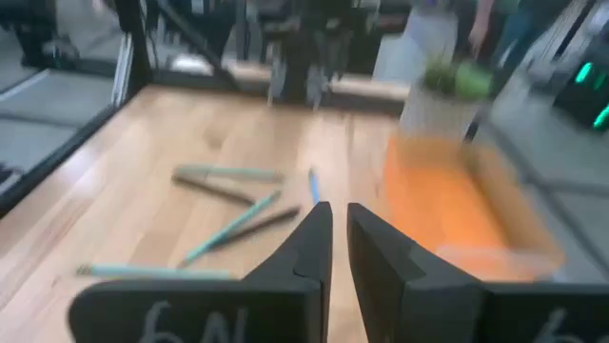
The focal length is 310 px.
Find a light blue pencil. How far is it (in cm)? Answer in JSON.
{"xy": [263, 204], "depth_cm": 47.3}
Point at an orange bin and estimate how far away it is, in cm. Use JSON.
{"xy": [460, 210], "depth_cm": 51.8}
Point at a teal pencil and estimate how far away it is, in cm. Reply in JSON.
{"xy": [248, 172], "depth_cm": 53.0}
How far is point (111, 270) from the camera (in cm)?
36.0
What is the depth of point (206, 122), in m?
0.640
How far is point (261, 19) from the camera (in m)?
0.369
